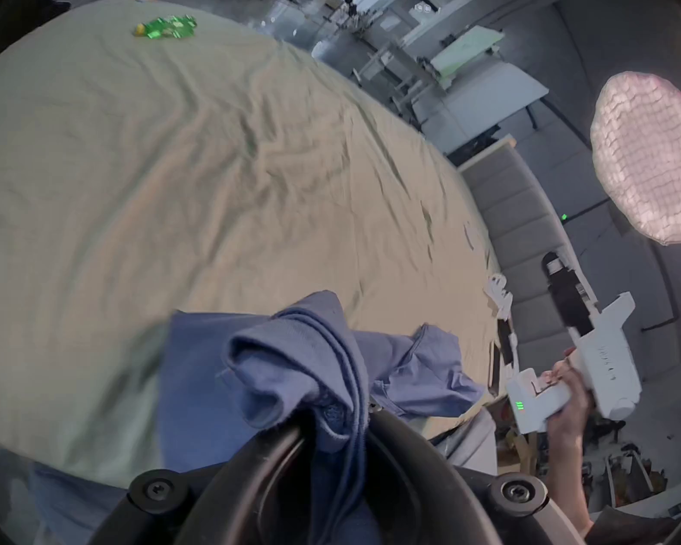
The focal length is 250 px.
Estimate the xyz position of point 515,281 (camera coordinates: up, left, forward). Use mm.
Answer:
(-28, -735, 866)

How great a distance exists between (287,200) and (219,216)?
0.10m

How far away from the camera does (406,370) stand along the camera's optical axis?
31.5cm

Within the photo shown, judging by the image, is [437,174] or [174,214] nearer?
[174,214]

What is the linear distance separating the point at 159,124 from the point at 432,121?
3746mm

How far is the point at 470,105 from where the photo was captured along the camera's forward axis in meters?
2.45

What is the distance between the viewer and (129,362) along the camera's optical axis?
14.3 cm

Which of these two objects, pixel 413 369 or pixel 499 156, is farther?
pixel 499 156

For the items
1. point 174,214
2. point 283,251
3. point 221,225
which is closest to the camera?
point 174,214

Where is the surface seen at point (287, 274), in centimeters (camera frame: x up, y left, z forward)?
(-0.2, 6.2, 28.3)

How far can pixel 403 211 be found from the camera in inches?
21.35

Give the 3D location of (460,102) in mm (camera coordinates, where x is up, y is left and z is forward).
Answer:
(2353, -1637, 2611)

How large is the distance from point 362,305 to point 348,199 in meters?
0.19

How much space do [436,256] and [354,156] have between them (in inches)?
11.81

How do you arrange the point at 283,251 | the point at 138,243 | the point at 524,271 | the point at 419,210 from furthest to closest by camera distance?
1. the point at 524,271
2. the point at 419,210
3. the point at 283,251
4. the point at 138,243

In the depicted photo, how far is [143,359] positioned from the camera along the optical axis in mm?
152

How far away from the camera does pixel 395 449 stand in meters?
0.06

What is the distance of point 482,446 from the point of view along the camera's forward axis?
0.40 meters

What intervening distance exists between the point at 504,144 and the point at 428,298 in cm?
114.5

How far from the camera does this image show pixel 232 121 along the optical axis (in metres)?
0.32

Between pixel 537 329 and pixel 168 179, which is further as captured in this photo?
pixel 537 329

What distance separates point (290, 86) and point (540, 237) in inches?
41.46

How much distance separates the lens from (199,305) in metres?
0.20
